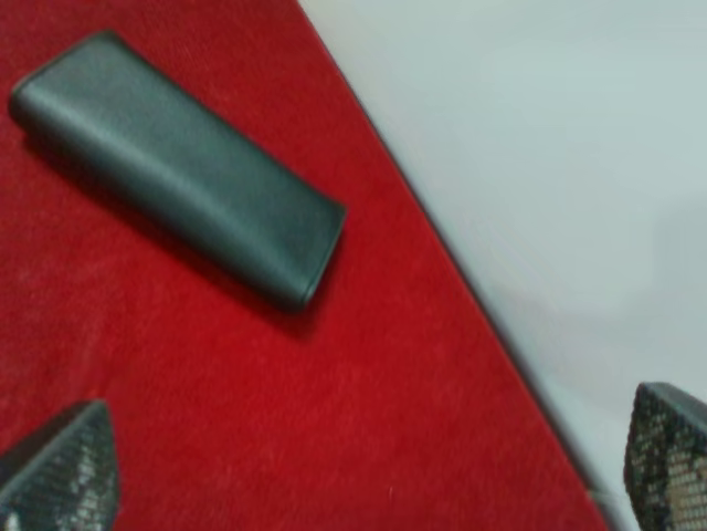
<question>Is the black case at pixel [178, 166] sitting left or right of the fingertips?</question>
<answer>left</answer>
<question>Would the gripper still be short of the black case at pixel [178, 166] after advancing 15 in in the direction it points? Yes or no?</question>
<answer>No.</answer>
